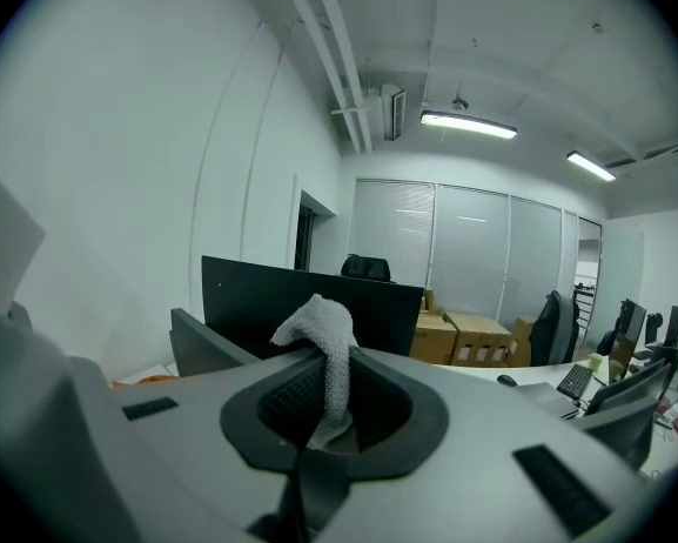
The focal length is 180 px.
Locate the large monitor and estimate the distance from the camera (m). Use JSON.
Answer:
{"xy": [266, 296], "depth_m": 0.418}

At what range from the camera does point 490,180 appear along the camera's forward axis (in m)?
2.00

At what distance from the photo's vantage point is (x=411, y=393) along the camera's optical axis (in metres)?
0.07

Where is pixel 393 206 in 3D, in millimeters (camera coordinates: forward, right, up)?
(2427, 789, 943)

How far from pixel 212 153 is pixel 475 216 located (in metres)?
2.98

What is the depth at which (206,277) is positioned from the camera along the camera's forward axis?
18.24 inches

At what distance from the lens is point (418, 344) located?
6.015 feet

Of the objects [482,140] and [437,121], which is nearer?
[437,121]

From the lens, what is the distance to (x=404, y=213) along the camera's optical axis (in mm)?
2396

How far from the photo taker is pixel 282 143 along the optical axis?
3.674 ft

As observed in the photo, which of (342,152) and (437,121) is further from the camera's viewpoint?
(342,152)

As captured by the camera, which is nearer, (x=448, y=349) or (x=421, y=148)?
(x=448, y=349)

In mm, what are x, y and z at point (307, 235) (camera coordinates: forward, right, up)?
(2544, -465, 524)

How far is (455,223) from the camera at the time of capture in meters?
2.22

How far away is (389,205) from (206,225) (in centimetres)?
233.0

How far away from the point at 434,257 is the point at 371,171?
158.1cm

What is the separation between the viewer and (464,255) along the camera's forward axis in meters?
2.23

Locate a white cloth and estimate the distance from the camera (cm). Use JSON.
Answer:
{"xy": [328, 329], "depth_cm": 9.1}

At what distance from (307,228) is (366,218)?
88.0 centimetres
